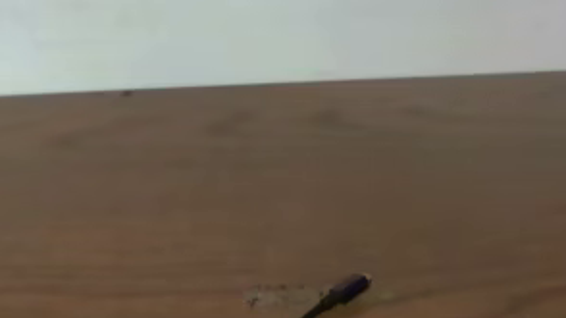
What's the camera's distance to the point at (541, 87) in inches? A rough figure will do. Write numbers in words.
twenty-four inches

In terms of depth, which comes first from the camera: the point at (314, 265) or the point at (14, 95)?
the point at (314, 265)

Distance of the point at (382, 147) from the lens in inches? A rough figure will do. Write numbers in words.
twenty inches

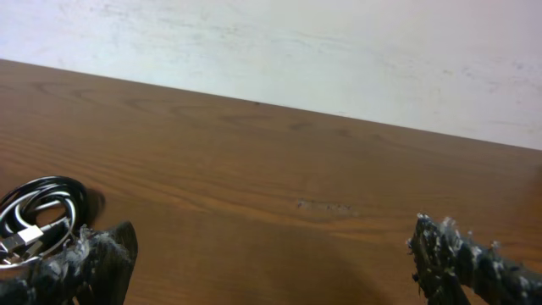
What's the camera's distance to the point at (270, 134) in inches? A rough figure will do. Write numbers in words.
nineteen inches

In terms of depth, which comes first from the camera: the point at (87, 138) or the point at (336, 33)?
the point at (87, 138)

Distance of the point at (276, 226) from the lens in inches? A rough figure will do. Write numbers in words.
twelve inches

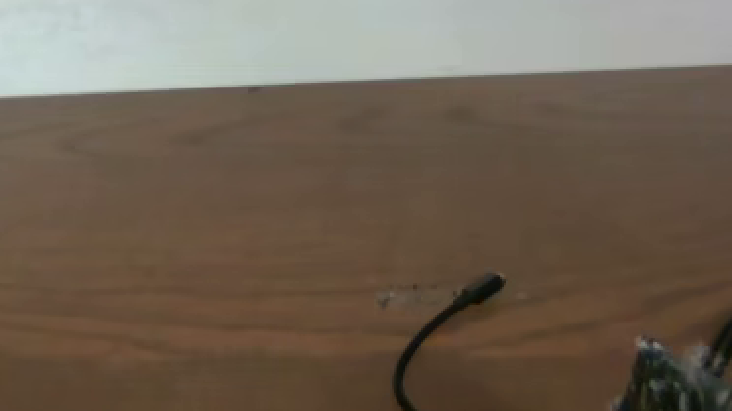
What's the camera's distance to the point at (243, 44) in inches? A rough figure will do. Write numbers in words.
twenty-three inches

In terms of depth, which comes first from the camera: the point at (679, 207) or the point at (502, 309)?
the point at (502, 309)

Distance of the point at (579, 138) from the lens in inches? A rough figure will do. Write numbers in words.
twenty inches

